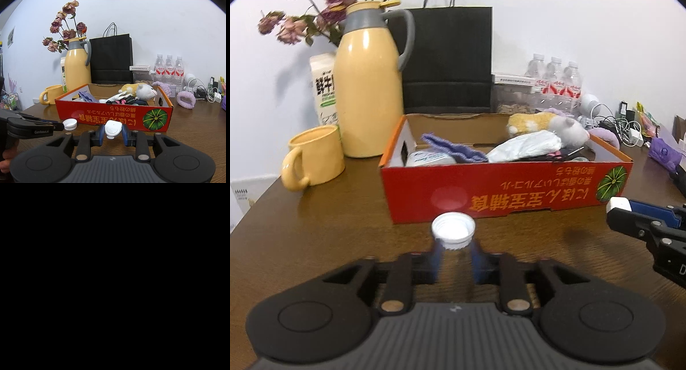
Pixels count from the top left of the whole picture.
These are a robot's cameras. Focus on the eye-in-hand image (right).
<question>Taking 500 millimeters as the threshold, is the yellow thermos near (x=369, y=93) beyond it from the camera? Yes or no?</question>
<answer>no</answer>
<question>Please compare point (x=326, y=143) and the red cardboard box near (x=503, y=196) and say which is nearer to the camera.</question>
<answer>Looks like the red cardboard box near (x=503, y=196).</answer>
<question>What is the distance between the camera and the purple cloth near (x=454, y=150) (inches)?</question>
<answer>The camera is 10.3 inches from the purple cloth near (x=454, y=150).</answer>
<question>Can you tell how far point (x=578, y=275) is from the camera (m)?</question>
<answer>Looks like 0.073 meters.</answer>
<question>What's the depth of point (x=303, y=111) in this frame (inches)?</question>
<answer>Looks like 21.9 inches.</answer>
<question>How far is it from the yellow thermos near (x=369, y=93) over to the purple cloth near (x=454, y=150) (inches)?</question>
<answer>~8.2 inches</answer>
